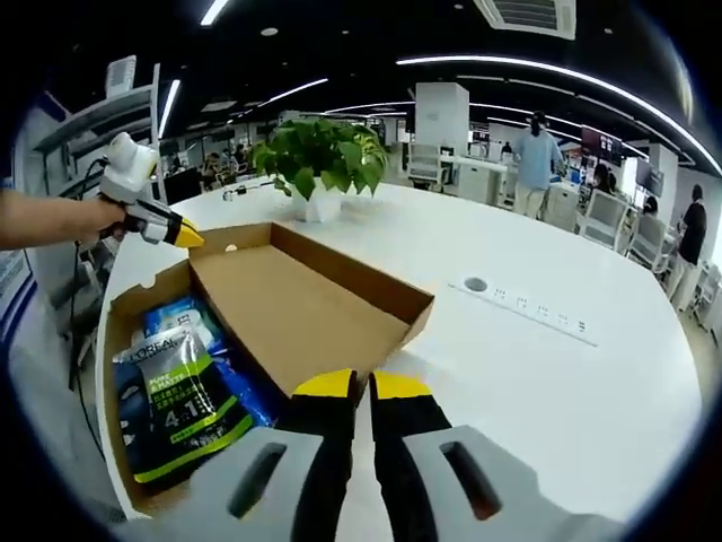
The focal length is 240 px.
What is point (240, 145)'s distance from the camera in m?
5.246

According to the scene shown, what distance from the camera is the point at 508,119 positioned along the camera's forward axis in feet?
14.550

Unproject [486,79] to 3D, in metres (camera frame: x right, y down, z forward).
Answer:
(2.595, -3.898, 3.277)

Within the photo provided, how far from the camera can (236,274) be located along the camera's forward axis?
269 millimetres

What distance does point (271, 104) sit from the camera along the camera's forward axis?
5.235m

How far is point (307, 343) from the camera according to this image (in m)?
0.181

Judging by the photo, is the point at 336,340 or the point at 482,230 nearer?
the point at 336,340

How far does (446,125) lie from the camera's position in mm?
4393

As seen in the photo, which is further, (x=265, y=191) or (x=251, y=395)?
(x=265, y=191)

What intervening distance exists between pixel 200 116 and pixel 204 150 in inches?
40.46

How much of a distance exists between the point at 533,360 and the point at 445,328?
5.13 inches

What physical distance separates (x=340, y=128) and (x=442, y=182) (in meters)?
2.980

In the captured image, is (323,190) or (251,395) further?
(323,190)

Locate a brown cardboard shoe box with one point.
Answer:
[121,326]

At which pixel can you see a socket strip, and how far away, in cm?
(526,305), 31.4 cm

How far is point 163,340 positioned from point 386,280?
0.253m

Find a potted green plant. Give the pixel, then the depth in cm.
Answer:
[323,157], 51.7 cm

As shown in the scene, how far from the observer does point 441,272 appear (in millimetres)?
408

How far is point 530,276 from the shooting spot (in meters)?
0.384

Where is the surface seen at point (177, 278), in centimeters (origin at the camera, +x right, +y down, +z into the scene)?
(-26.9, 1.7, 27.1)
